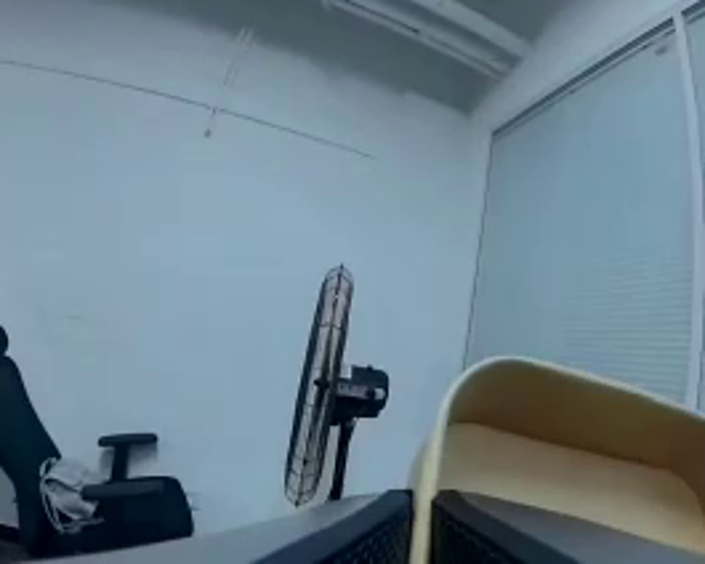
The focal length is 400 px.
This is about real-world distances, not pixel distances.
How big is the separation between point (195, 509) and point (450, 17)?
2360mm

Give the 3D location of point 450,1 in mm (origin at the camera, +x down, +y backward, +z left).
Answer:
(-1206, -1503, -374)

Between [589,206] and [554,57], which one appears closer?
[589,206]

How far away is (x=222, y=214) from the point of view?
1722 millimetres

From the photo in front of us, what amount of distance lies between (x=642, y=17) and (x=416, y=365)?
5.484ft

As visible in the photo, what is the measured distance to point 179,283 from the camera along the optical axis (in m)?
1.650

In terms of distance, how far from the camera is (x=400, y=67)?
2022 mm

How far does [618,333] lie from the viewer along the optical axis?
0.942 m

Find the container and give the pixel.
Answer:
(610,461)

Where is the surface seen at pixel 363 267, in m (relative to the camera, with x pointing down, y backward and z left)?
(-0.067, -1.839, -0.046)

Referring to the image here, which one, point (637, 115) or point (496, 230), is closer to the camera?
point (637, 115)

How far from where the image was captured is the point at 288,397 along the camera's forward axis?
169.9 cm

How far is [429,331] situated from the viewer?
187.3cm

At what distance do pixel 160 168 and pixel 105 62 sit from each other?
60.9 centimetres

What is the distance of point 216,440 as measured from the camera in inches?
63.48

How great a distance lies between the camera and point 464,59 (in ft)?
5.865

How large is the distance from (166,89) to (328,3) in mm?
803

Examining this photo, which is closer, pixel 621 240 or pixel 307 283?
pixel 621 240
